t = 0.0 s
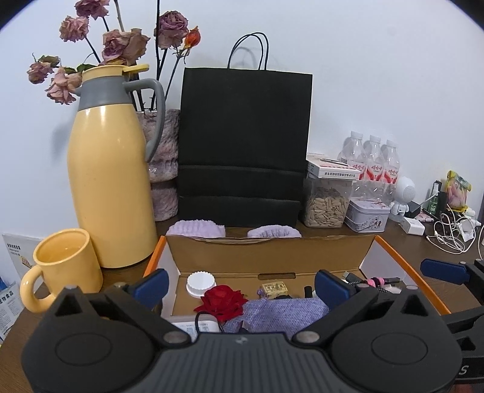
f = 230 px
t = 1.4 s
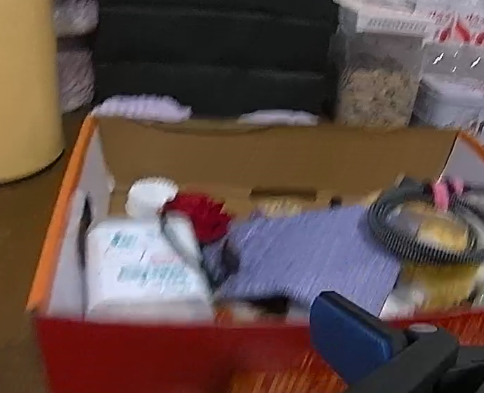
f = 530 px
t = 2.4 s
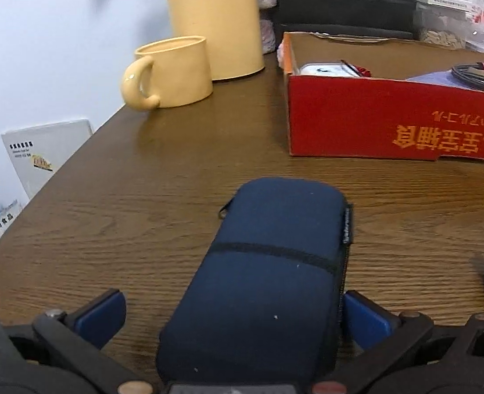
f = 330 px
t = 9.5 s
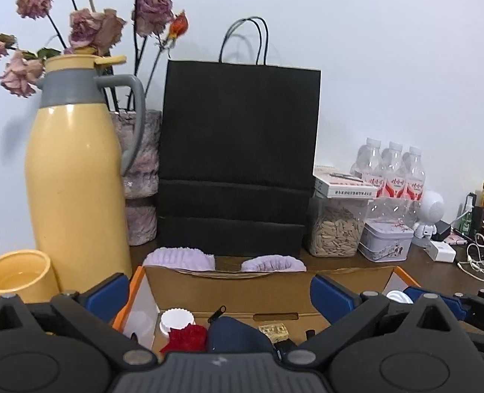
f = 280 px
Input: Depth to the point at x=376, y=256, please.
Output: 47.8 cm.
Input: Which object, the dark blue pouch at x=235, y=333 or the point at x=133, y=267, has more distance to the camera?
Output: The point at x=133, y=267.
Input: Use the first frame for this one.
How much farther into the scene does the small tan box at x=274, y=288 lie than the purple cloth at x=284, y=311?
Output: 7.4 cm.
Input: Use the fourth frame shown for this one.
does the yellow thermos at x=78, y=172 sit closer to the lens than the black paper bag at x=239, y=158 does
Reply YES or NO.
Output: YES.
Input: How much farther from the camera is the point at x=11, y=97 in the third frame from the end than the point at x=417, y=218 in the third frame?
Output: 19.5 cm.
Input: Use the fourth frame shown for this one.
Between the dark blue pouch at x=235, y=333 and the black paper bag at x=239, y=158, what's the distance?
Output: 28.5 cm.
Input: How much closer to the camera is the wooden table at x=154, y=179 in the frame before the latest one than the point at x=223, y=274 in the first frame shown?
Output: 5.3 cm.
